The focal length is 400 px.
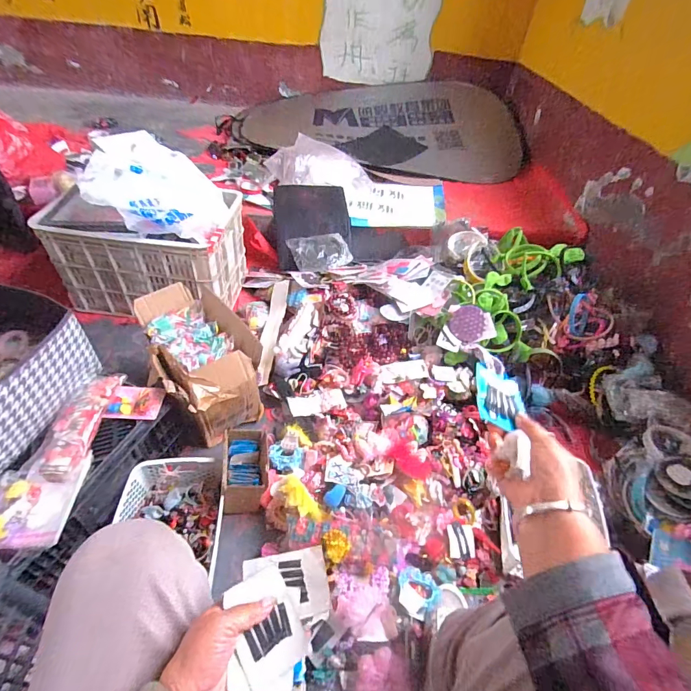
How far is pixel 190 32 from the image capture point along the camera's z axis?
6.689ft

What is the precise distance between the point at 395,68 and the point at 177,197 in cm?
179.2

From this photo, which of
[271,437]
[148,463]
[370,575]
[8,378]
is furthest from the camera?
[271,437]

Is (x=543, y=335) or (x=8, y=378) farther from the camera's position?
(x=543, y=335)

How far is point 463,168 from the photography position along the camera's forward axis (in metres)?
1.951

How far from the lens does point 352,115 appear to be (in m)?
2.119

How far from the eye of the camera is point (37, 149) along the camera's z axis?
1.362 metres

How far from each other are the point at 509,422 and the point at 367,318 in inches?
31.00

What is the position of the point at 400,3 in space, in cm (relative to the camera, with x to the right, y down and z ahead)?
(28.3, -176.4, 204.2)

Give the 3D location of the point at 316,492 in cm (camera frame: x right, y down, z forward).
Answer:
(-6.1, 31.0, 83.2)

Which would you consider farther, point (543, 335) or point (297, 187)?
point (297, 187)

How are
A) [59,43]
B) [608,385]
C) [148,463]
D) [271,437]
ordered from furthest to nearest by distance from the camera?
1. [59,43]
2. [608,385]
3. [271,437]
4. [148,463]

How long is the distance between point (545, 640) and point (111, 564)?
395mm

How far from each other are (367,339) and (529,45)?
6.577 ft

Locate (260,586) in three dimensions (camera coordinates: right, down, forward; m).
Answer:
(-0.087, 0.246, 0.404)

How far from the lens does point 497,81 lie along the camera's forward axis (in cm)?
225.2

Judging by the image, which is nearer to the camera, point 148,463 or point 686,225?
point 148,463

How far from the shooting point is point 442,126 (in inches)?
84.91

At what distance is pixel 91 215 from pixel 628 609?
1.459 meters

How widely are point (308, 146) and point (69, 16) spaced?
1522 mm

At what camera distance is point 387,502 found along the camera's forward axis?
862 millimetres

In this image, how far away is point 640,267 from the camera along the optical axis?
1.343 meters

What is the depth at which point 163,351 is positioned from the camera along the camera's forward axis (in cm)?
92.0
